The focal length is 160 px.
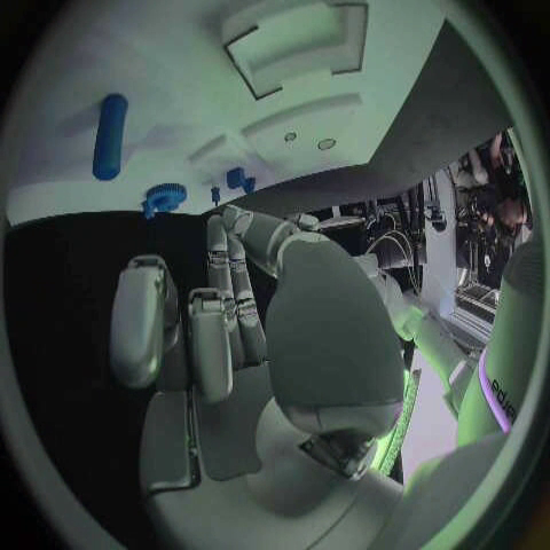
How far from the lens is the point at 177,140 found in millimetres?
106

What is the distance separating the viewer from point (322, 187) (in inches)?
13.55

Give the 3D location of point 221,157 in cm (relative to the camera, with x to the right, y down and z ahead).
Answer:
(-5.8, -11.1, 15.6)

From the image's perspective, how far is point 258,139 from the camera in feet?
0.45

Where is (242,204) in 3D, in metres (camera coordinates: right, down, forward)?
(-0.072, -0.142, 0.371)

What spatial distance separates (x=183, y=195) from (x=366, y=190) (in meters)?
0.48

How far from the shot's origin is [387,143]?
154 mm

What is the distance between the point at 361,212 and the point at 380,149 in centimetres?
137.9

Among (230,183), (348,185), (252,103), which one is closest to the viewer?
(252,103)

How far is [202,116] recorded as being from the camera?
92 mm

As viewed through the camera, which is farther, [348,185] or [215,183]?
[348,185]

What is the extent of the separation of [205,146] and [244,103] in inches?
2.35

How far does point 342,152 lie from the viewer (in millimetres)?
181

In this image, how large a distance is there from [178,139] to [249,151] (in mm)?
81

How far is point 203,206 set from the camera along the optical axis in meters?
0.31

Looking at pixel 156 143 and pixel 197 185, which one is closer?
pixel 156 143

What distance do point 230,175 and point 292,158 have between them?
0.09 meters

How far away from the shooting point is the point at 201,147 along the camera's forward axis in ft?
0.42

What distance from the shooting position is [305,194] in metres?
0.38

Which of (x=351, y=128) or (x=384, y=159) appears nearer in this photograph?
(x=351, y=128)

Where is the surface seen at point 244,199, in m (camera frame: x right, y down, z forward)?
(-0.061, -0.140, 0.341)

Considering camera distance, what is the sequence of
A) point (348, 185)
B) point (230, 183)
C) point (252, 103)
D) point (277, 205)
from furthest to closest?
point (277, 205) → point (348, 185) → point (230, 183) → point (252, 103)

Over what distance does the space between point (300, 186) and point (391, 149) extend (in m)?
0.20
